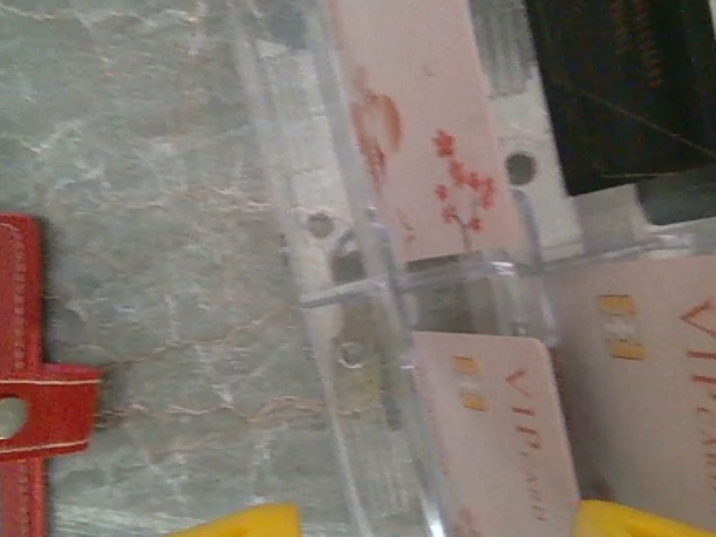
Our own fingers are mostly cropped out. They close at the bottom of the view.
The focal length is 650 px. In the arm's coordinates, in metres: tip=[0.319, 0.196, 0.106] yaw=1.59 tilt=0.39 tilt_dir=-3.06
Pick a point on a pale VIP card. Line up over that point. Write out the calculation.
Pale VIP card: pixel (390, 93)
Where the gripper would land: (441, 391)
Error right in the image ~ -0.010 m
Error up in the image ~ 0.072 m
Image right, in the arm's axes = (cos(yaw), sin(yaw)) = (cos(1.59), sin(1.59)) = (-0.019, 1.000)
Image up, in the arm's axes = (-sin(yaw), cos(yaw)) = (-1.000, -0.019)
Move = error right * image right + error up * image up = -0.010 * (-0.019, 1.000) + 0.072 * (-1.000, -0.019) = (-0.072, -0.011) m
New position = tip + move = (0.319, 0.196) + (-0.072, -0.011) = (0.247, 0.185) m
Distance to move = sqrt((-0.072)**2 + (-0.011)**2) = 0.073 m
Lined up before the move (within 0.02 m)? 0.073 >= 0.02, so no
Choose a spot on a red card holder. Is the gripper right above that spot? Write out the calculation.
Red card holder: pixel (58, 393)
Where the gripper would land: (441, 391)
Error right in the image ~ -0.095 m
Error up in the image ~ 0.005 m
Image right, in the arm's axes = (cos(yaw), sin(yaw)) = (cos(1.59), sin(1.59)) = (-0.019, 1.000)
Image up, in the arm's axes = (-sin(yaw), cos(yaw)) = (-1.000, -0.019)
Move = error right * image right + error up * image up = -0.095 * (-0.019, 1.000) + 0.005 * (-1.000, -0.019) = (-0.003, -0.095) m
New position = tip + move = (0.319, 0.196) + (-0.003, -0.095) = (0.316, 0.101) m
Distance to move = sqrt((-0.003)**2 + (-0.095)**2) = 0.095 m
Lined up (within 0.02 m)? 0.095 >= 0.02, so no
